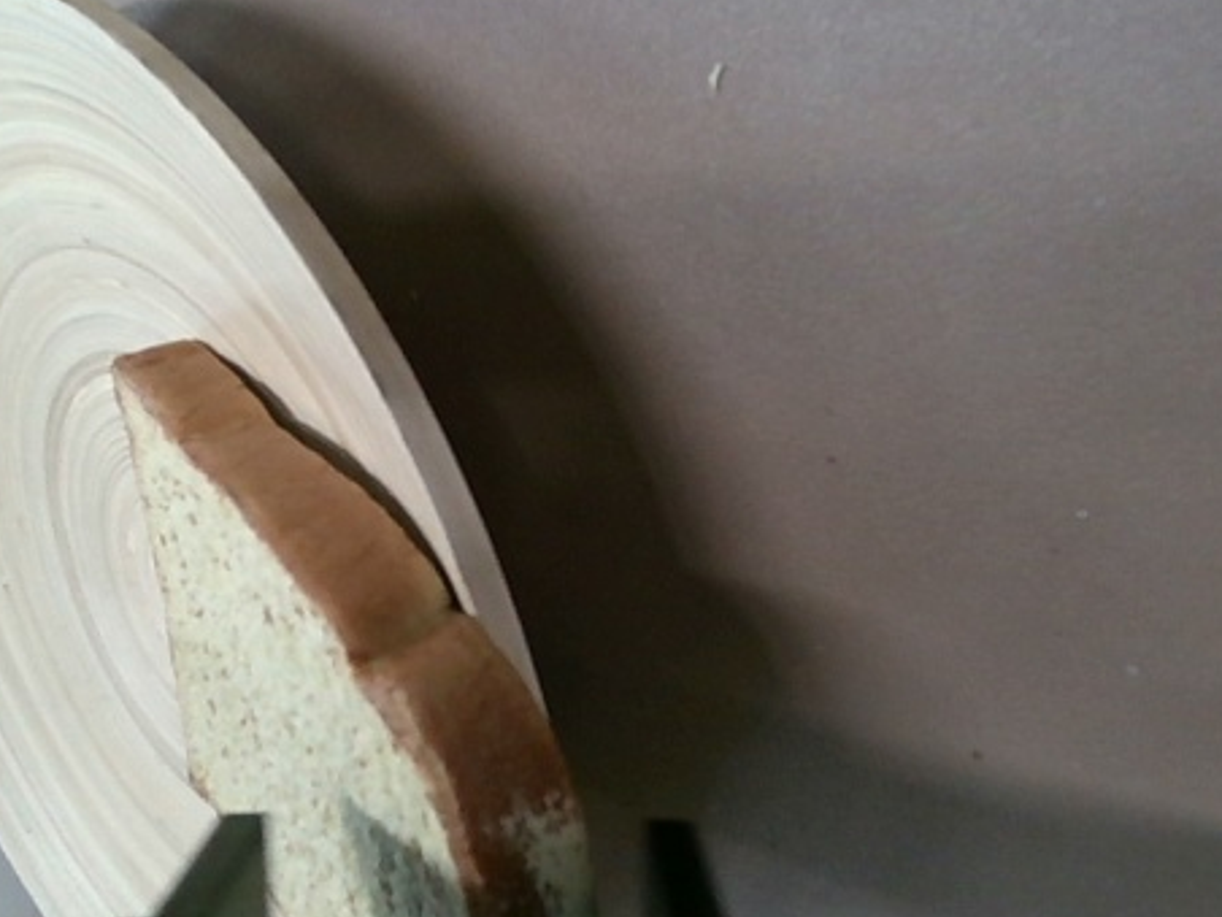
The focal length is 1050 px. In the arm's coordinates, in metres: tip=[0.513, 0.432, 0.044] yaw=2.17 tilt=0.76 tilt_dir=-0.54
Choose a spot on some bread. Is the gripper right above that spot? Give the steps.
Bread: at (385, 783)
Where the gripper would land: (459, 869)
Offset right in the image ≈ 0.002 m
Offset up in the image ≈ 0.028 m
Image right, in the arm's axes = (cos(yaw), sin(yaw)) = (cos(2.17), sin(2.17)) = (-0.564, 0.826)
Image up, in the arm's axes = (-sin(yaw), cos(yaw)) = (-0.826, -0.564)
Move = offset right × image right + offset up × image up = 0.002 × (-0.564, 0.826) + 0.028 × (-0.826, -0.564) = (-0.024, -0.014) m
New position = tip + move = (0.513, 0.432) + (-0.024, -0.014) = (0.489, 0.418) m
Length of the move = √((-0.024)² + (-0.014)²) = 0.028 m
Lined up (within 0.02 m)? 0.028 ≥ 0.02, so no
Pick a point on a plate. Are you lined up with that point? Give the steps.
Plate: at (12, 347)
Where the gripper would land: (459, 869)
Offset right in the image ≈ -0.183 m
Offset up in the image ≈ 0.046 m
Image right, in the arm's axes = (cos(yaw), sin(yaw)) = (cos(2.17), sin(2.17)) = (-0.564, 0.826)
Image up, in the arm's axes = (-sin(yaw), cos(yaw)) = (-0.826, -0.564)
Move = offset right × image right + offset up × image up = -0.183 × (-0.564, 0.826) + 0.046 × (-0.826, -0.564) = (0.065, -0.177) m
New position = tip + move = (0.513, 0.432) + (0.065, -0.177) = (0.578, 0.255) m
Length of the move = √(0.065² + (-0.177)²) = 0.189 m
Lined up (within 0.02 m)? 0.189 ≥ 0.02, so no
